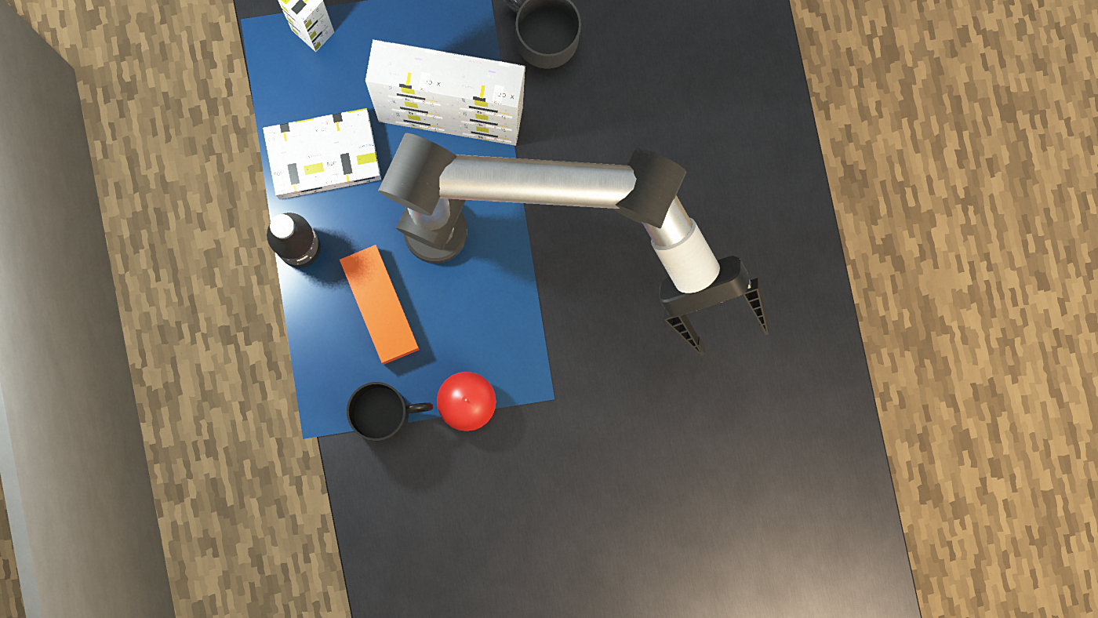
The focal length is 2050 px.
Q: How far into the scene is the point at [716, 243], counting from the camera? Tell me briefly.
A: It's about 2.90 metres away.
Q: From the camera's point of view, is the bottle near [293, 240] more than 1.1 metres away? Reply YES or NO.
A: YES
Q: Depth of the block near [379, 304] from the viewer? Tell me briefly.
A: Roughly 2.84 metres.
Q: Let me know the depth of the box near [321, 154]. Tell me briefly.
A: It's 2.85 metres away.
Q: As seen in the photo, which lies farther from the camera: the point at [602, 176] or the point at [372, 306]? Tell me briefly.
A: The point at [372, 306] lies farther out.
